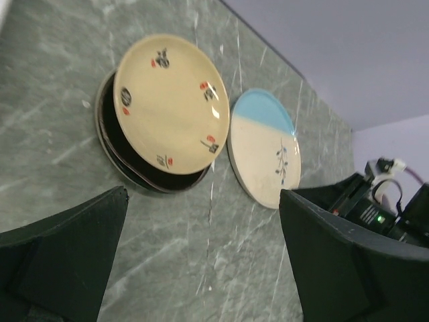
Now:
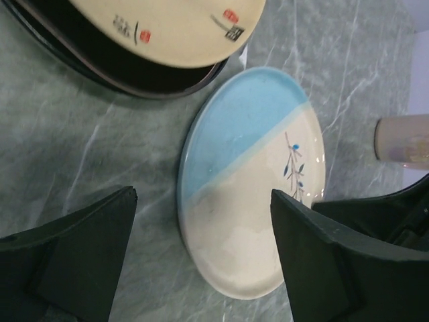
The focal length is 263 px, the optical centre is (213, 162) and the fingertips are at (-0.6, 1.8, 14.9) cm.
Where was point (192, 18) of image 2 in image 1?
[191, 144]
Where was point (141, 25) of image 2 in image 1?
[168, 156]
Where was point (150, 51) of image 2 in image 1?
[174, 169]
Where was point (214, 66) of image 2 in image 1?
[204, 169]
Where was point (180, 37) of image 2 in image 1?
[186, 157]
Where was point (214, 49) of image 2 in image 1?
[204, 160]
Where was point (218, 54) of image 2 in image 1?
[207, 161]
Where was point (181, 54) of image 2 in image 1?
[188, 167]
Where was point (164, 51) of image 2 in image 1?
[180, 167]
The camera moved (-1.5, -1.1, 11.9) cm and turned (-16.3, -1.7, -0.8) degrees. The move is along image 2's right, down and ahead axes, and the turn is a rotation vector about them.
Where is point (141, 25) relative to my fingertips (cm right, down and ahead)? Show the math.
In image 1: (168, 156)
Lens distortion: small
With the camera's turn undone = (168, 156) rotated by (16.3, 1.7, 0.8) degrees = (175, 78)
Shift in y = 78 - 25 = 53 px
Pixels from centre = 78 - 162 = -84 px
Depth = (focal length * move down - pixels from centre * move ahead) / shift = (263 * (-1.1) - (-84) * 11.9) / 53 = (-289.3 - (-999.6)) / 53 = 710.3 / 53 = 13.4 cm
Right of the camera = (x - centre x) * depth / focal length = (141 - 213) * 13.4 / 263 = -3.7 cm
Down from the camera = (y - centre y) * depth / focal length = (25 - 162) * 13.4 / 263 = -7.0 cm
From the fingertips = (right, down, depth) - fingertips = (-3.7, -7.0, 13.4) - (-0.6, 1.8, 14.9) = (-3.1, -8.8, -1.5) cm
Between the fingers? no
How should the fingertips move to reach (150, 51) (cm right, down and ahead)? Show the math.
In image 1: (174, 169)
Lens distortion: small
With the camera's turn undone = (174, 169) rotated by (16.3, 1.7, 0.8) degrees = (181, 92)
Shift in y = 92 - 51 = 41 px
Pixels from centre = 92 - 162 = -70 px
Depth = (focal length * move down - pixels from centre * move ahead) / shift = (263 * (-1.1) - (-70) * 11.9) / 41 = (-289.3 - (-833)) / 41 = 543.7 / 41 = 13.3 cm
Right of the camera = (x - centre x) * depth / focal length = (150 - 213) * 13.3 / 263 = -3.2 cm
Down from the camera = (y - centre y) * depth / focal length = (51 - 162) * 13.3 / 263 = -5.6 cm
From the fingertips = (right, down, depth) - fingertips = (-3.2, -5.6, 13.3) - (-0.6, 1.8, 14.9) = (-2.6, -7.4, -1.6) cm
Between the fingers? no
